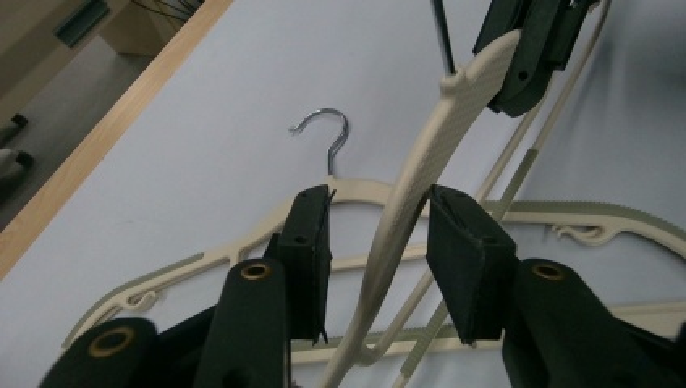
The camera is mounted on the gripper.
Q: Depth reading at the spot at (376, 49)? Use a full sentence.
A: The spot at (376, 49) is at a depth of 346 millimetres.
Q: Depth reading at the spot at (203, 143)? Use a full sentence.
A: The spot at (203, 143) is at a depth of 344 millimetres.
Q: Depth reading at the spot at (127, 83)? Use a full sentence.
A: The spot at (127, 83) is at a depth of 1653 millimetres.
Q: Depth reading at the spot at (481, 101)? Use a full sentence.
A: The spot at (481, 101) is at a depth of 103 millimetres.
